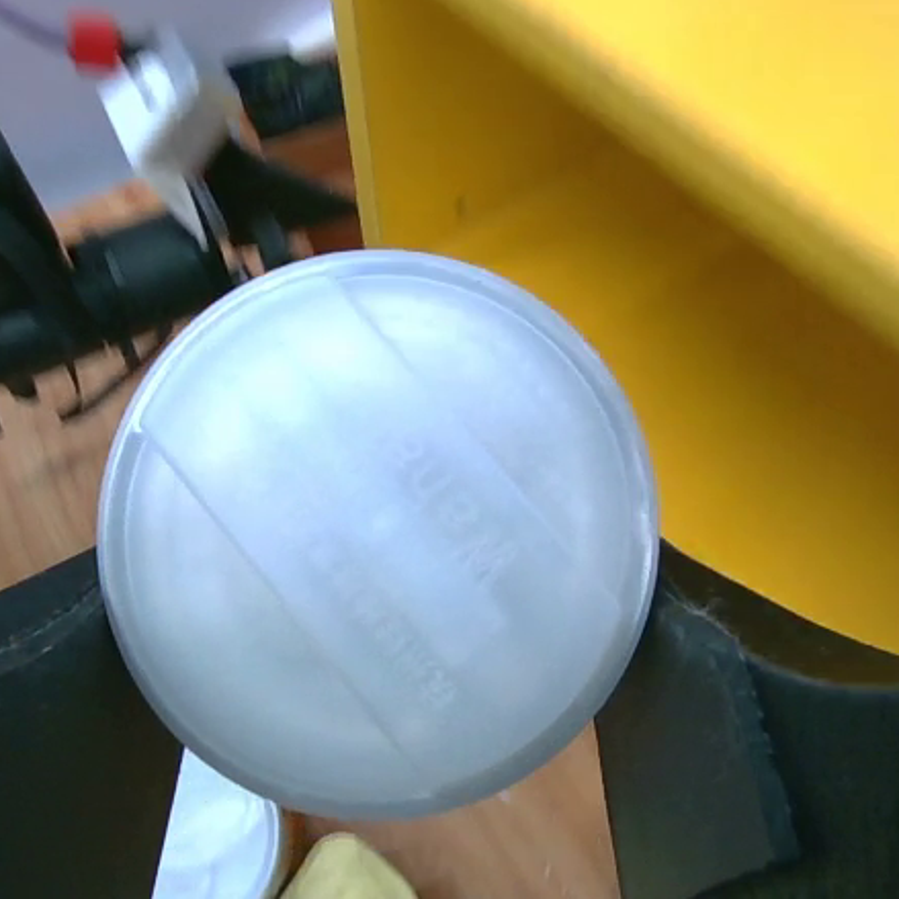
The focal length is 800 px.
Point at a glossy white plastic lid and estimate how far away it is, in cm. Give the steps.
Location: (379, 515)
Edges: (377, 252), (377, 816)
Span in the image = 816 - 252 = 564 px
Physical span ≈ 6.7 cm
Depth = focal length · physical span / span in the image = 800 · 6.7 / 564 = 9.5 cm
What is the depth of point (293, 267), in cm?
10.0
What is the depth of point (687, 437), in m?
0.282
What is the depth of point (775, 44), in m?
0.158
